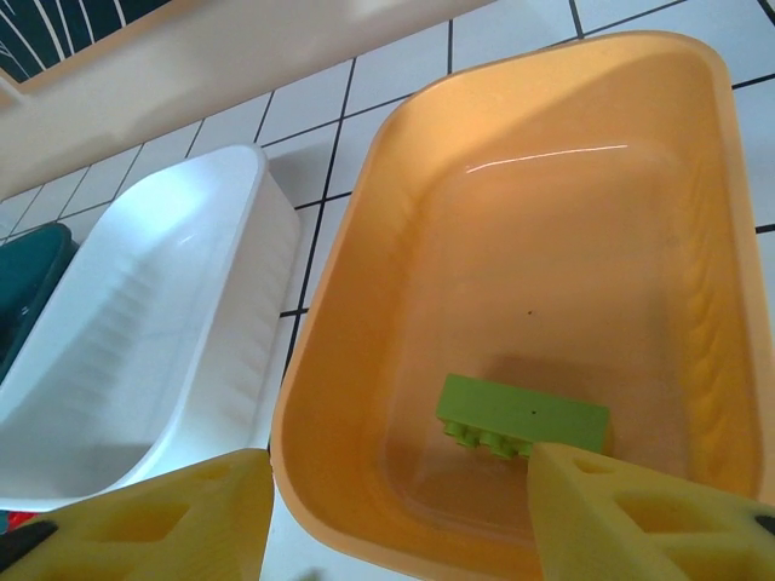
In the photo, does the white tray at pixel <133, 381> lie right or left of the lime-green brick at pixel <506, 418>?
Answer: left
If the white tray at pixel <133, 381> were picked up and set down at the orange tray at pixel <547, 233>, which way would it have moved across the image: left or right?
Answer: right
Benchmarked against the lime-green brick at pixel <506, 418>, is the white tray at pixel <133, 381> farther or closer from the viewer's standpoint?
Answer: farther
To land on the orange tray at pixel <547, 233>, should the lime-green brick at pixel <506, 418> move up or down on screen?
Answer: up
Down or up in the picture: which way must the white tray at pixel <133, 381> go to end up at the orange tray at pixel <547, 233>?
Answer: up
